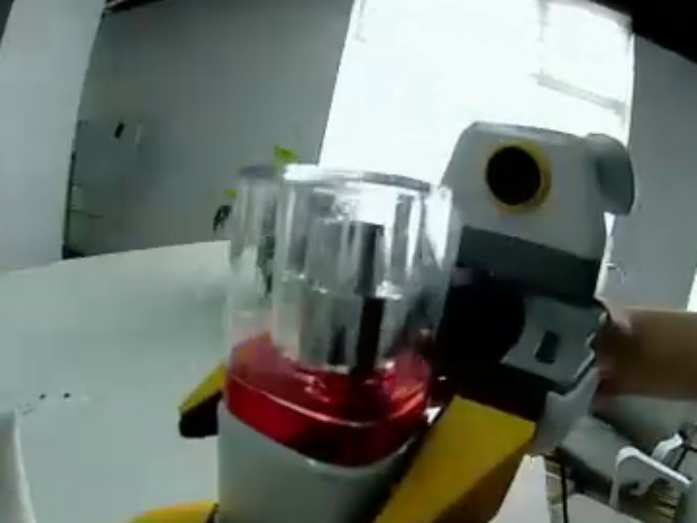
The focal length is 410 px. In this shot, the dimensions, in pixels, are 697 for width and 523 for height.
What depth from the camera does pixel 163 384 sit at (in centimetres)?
49.1

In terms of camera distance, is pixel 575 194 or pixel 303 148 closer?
pixel 575 194

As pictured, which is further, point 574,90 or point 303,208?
point 574,90

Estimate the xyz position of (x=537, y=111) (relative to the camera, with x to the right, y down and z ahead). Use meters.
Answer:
(1.103, -0.906, 2.099)

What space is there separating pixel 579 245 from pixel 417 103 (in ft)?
7.931

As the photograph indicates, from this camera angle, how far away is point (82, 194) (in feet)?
10.108

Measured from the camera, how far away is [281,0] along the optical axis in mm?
2461

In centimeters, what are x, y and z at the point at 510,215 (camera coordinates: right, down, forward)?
(6.2, -1.9, 14.8)

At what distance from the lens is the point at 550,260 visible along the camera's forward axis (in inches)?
5.58

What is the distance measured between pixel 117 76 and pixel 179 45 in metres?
0.716

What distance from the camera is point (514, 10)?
6.720 feet

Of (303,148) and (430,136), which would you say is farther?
(303,148)

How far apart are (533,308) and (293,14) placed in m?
2.920

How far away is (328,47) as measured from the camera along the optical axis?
7.902 feet

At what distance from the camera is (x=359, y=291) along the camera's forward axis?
0.063 meters

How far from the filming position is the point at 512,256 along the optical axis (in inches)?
5.97

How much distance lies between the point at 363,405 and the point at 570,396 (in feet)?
0.212
